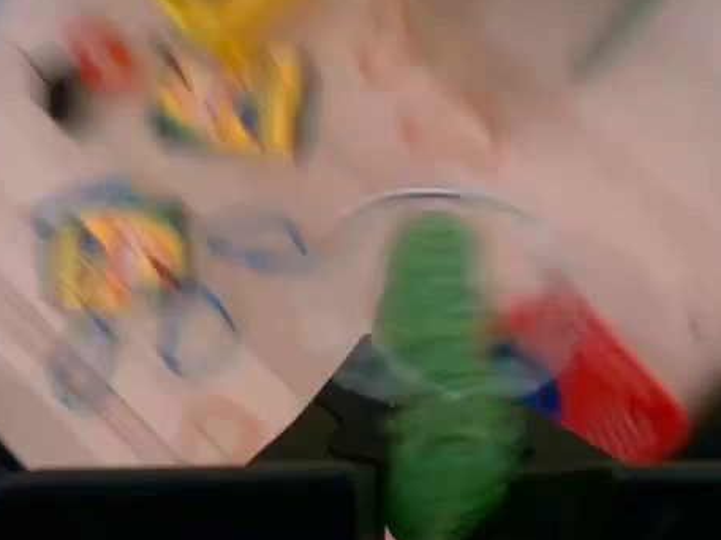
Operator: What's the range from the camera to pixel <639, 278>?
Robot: 349 mm
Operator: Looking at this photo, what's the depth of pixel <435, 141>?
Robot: 368 mm
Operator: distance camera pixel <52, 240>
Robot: 385 mm
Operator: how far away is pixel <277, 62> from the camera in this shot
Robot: 369 mm
